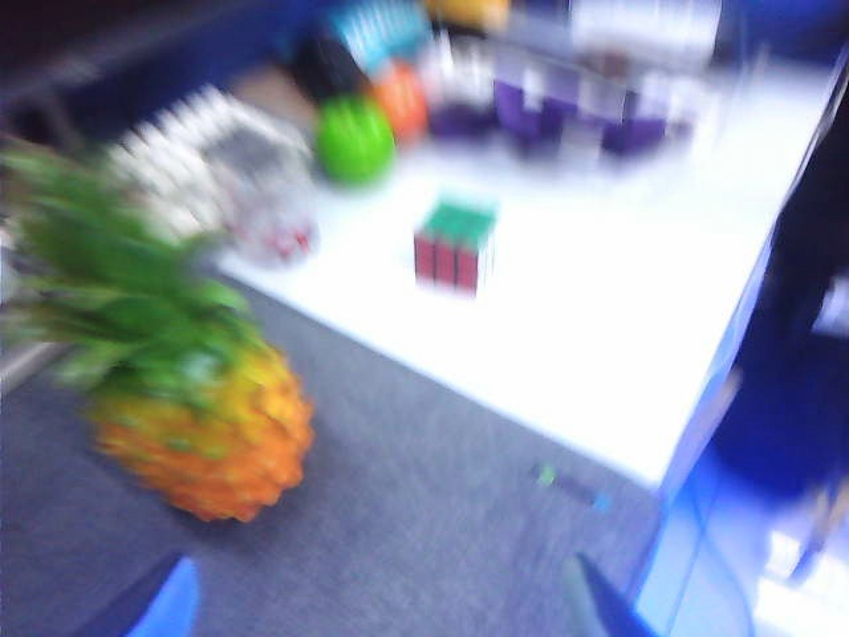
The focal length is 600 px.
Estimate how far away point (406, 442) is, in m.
0.381
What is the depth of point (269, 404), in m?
0.303
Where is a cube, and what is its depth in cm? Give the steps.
Pixel: (454, 244)
Edge pixels: (440, 284), (462, 203)
Size in the image = √((462 - 440)² + (284 - 203)²) = 84 px
Physical size ≈ 6.9 cm
Distance from the camera = focal length × physical size / size in the image = 600 × 6.9 / 84 = 49.3 cm
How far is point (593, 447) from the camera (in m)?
0.401
